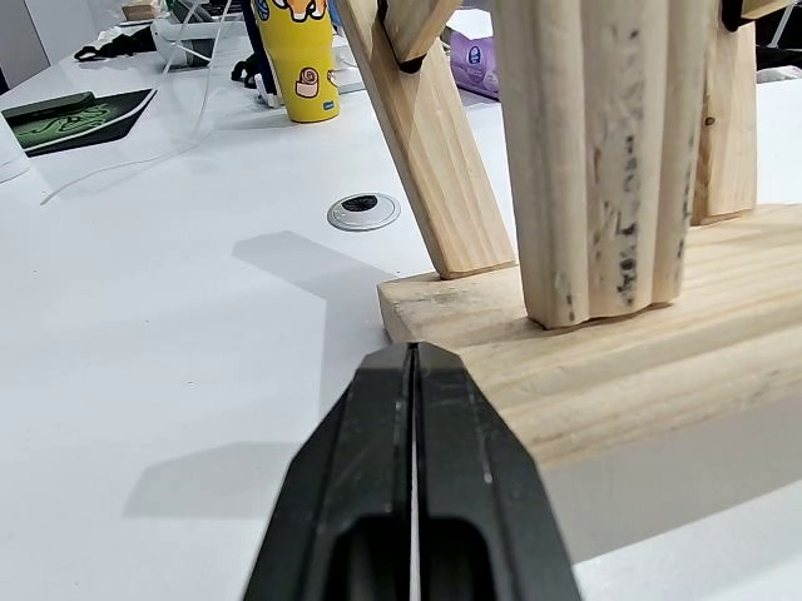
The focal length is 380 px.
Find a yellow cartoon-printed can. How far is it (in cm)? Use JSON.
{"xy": [300, 69], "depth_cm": 43.6}
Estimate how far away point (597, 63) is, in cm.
10.0
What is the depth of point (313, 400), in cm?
17.6
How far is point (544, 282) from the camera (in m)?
0.117
